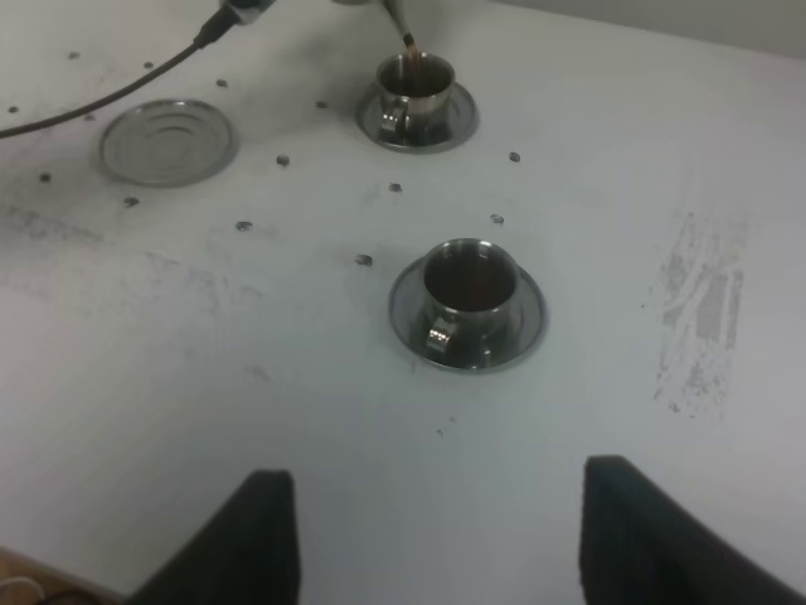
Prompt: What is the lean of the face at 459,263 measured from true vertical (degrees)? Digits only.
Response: 76

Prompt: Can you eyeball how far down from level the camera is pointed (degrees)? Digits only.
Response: 49

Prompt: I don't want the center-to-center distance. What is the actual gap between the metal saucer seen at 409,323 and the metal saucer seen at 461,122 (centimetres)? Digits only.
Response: 12.4

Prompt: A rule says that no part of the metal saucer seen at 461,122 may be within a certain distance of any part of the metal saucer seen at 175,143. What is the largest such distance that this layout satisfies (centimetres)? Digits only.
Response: 9.2

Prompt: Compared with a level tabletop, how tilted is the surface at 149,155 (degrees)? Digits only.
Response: 0

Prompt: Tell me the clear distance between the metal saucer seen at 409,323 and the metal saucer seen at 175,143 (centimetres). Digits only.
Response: 17.0

